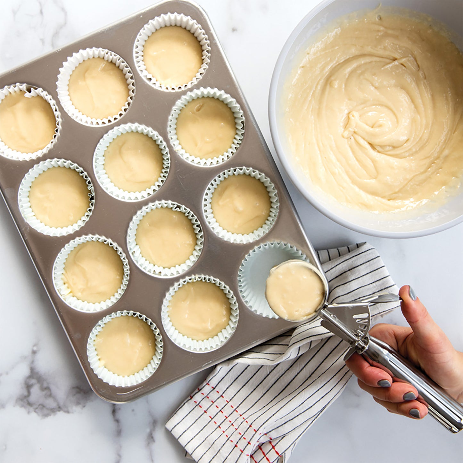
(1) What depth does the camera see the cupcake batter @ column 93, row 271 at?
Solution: In this image, the depth of the cupcake batter @ column 93, row 271 is roughly 0.595 m.
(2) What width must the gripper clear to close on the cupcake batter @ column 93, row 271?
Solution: A gripper closing on the cupcake batter @ column 93, row 271 needs an opening of about 0.056 m.
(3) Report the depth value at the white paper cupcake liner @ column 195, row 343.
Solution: The white paper cupcake liner @ column 195, row 343 sits 0.598 m from the camera.
